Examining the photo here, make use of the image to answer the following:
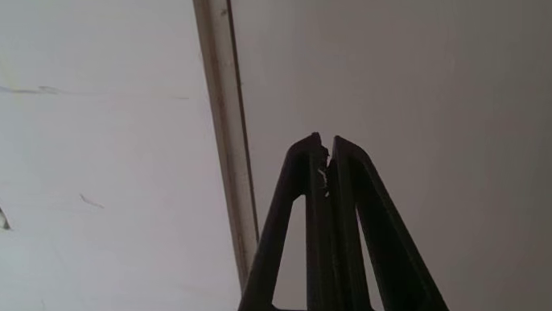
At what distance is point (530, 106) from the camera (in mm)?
626

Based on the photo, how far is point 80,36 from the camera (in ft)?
2.082

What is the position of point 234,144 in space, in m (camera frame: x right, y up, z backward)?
(-0.057, 0.015, -0.744)

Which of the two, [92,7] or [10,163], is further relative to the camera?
[10,163]

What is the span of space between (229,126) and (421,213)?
303mm

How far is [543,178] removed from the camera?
68.7cm

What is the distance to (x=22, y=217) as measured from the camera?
877 mm

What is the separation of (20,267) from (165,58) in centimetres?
57.8

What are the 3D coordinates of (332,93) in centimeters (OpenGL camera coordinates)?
(7.1, 7.7, -66.3)

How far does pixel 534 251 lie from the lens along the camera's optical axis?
0.771 meters

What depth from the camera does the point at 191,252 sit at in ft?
2.818

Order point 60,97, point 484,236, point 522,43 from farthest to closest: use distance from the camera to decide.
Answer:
point 484,236 > point 60,97 > point 522,43

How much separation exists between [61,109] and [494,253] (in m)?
0.654

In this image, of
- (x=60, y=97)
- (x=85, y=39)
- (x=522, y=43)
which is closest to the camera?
(x=522, y=43)

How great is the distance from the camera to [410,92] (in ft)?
2.105

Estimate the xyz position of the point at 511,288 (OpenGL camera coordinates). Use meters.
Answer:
(0.374, -0.210, -0.827)

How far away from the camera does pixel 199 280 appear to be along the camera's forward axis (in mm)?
905

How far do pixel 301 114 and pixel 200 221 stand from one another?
0.244 m

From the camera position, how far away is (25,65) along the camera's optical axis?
2.217ft

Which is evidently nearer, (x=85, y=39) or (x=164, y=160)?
(x=85, y=39)

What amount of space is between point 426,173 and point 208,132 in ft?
0.975

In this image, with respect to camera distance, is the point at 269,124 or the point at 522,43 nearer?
the point at 522,43

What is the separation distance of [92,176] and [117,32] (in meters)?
0.252
